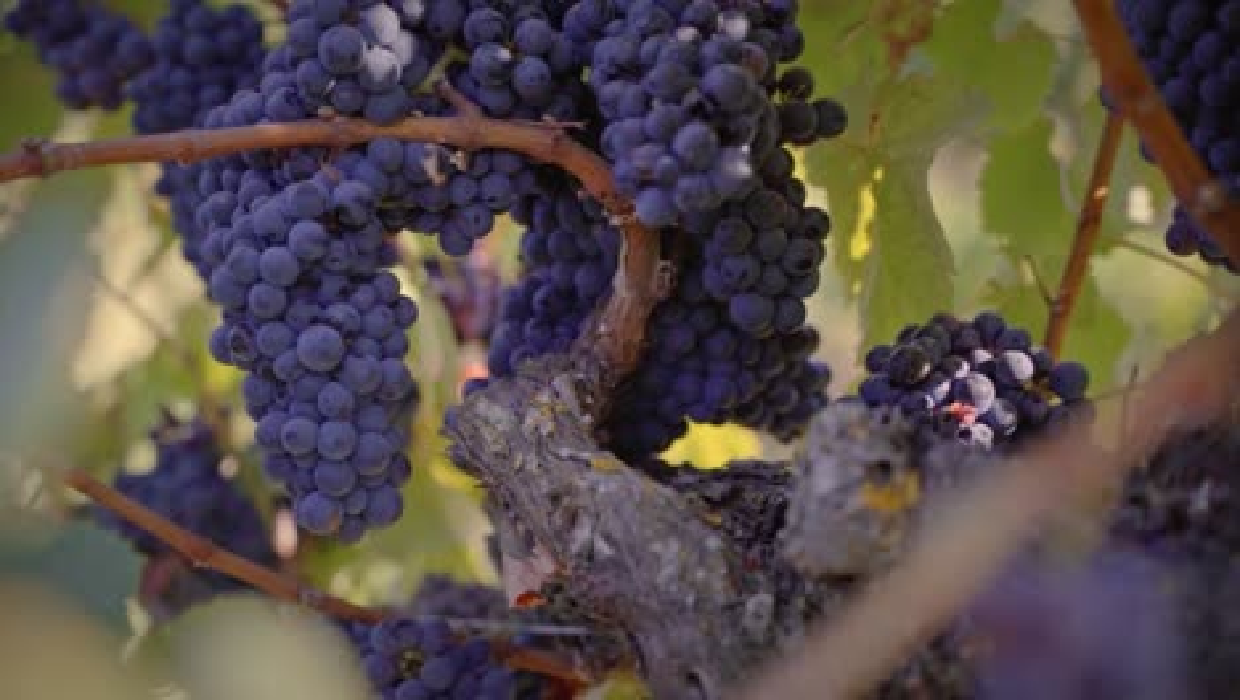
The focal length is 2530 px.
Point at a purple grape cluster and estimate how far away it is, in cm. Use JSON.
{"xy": [316, 343], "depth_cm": 80.4}
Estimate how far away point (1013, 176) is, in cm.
110.1
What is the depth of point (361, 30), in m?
0.820
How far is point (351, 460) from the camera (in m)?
0.817
